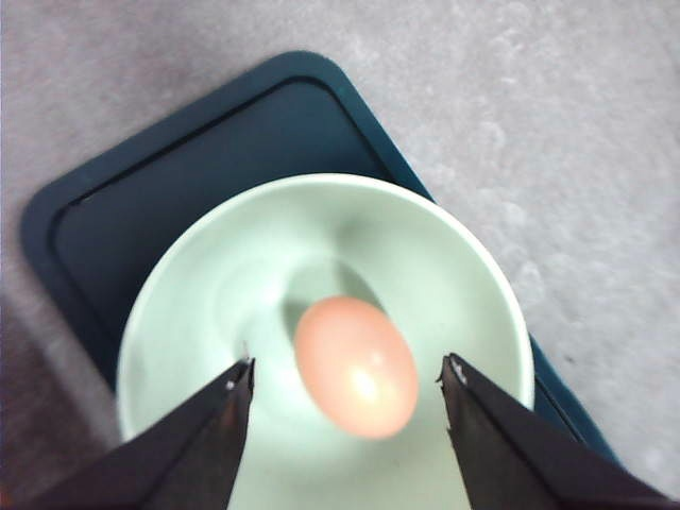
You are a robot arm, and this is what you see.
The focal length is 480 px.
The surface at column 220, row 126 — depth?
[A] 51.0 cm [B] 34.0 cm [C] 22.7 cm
C
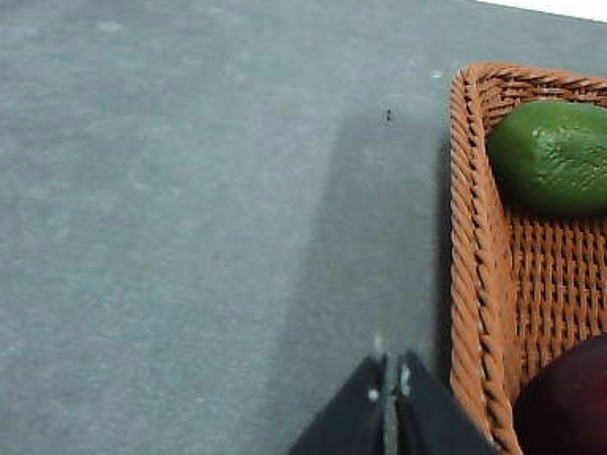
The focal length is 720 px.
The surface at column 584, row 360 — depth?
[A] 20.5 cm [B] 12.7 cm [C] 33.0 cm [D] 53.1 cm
A
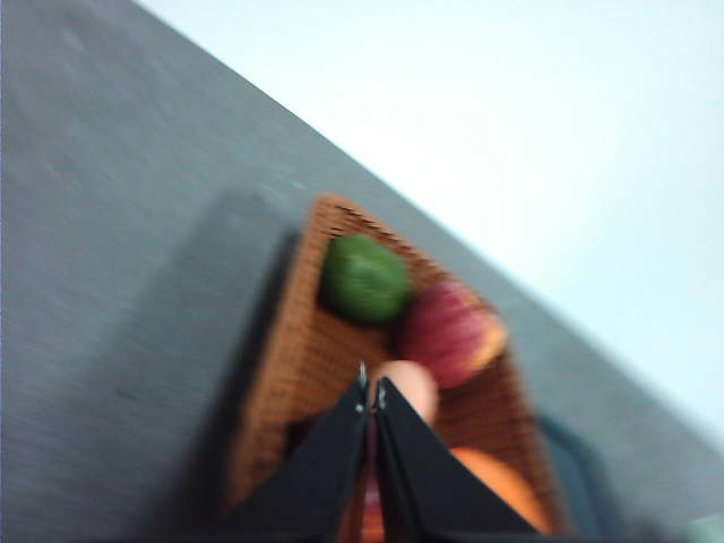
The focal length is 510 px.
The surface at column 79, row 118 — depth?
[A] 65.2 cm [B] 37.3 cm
B
